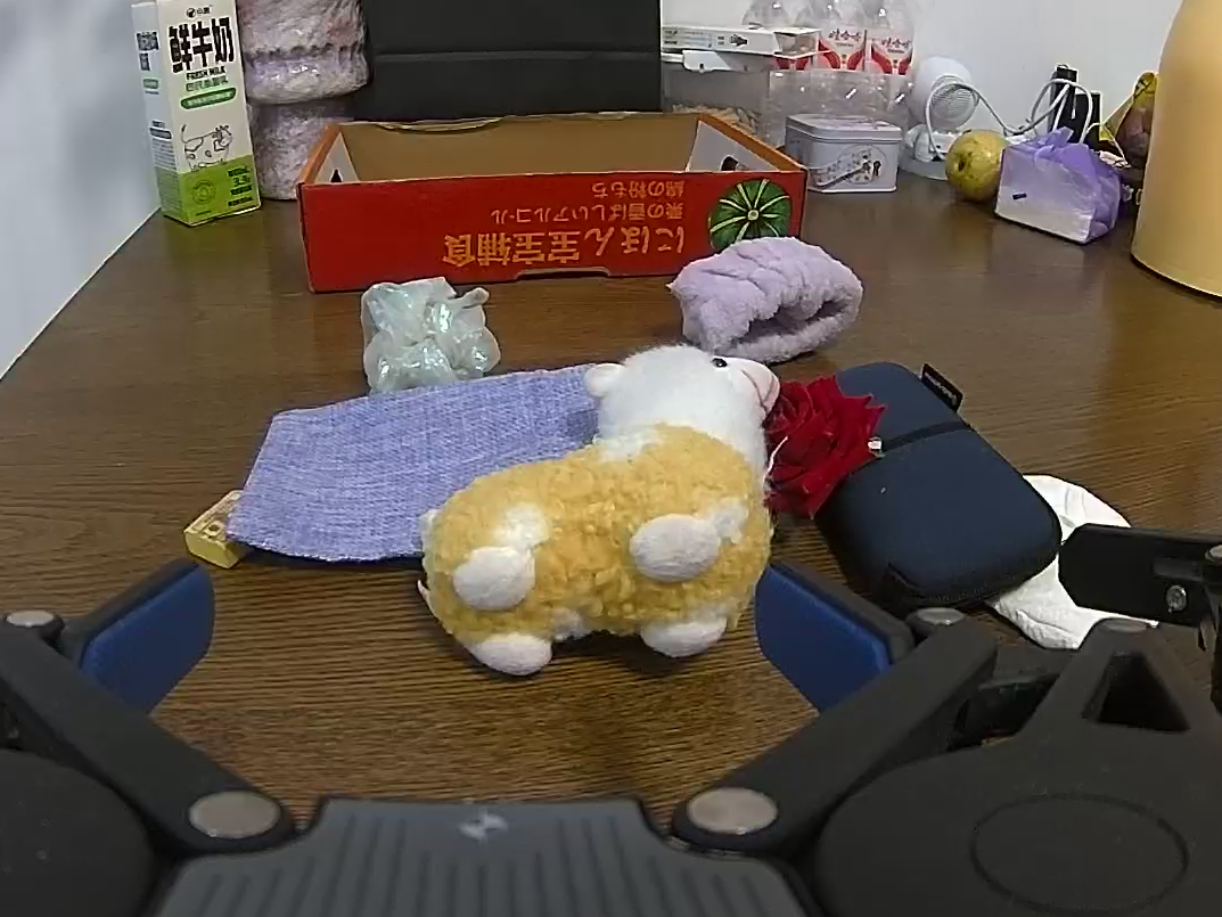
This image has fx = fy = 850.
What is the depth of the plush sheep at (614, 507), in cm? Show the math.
True size ≈ 10.0 cm
Edges: (422, 528), (767, 492)
Size in pixels = sqrt((767 - 422)^2 + (528 - 492)^2) = 347 px
Distance from the camera = focal length * true size / size in pixels = 850 * 10.0 / 347 = 24.5 cm
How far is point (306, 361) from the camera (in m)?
0.448
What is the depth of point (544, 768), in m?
0.213
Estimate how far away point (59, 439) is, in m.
0.379
